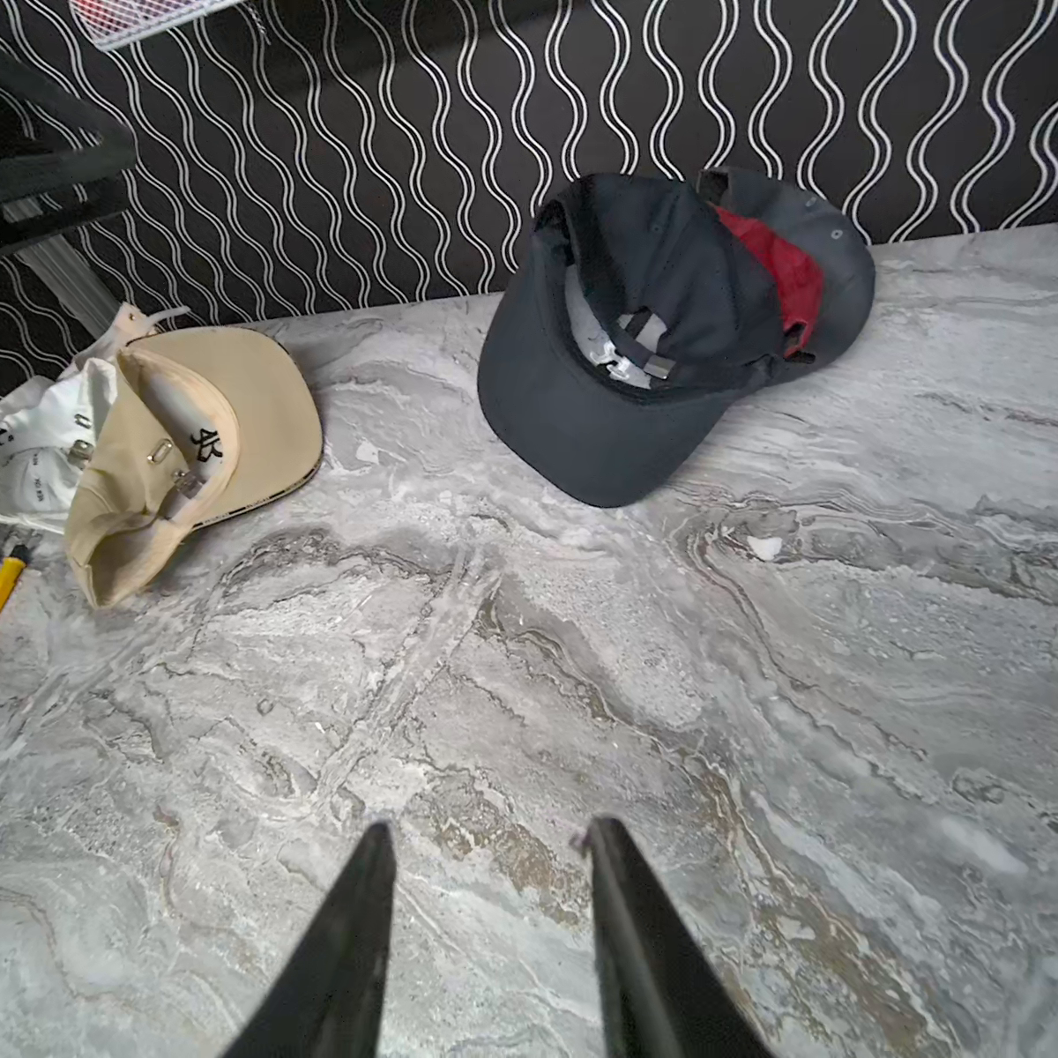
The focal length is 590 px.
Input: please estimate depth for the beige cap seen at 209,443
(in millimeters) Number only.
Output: 590
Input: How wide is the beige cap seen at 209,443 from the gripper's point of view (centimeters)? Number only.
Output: 15.8
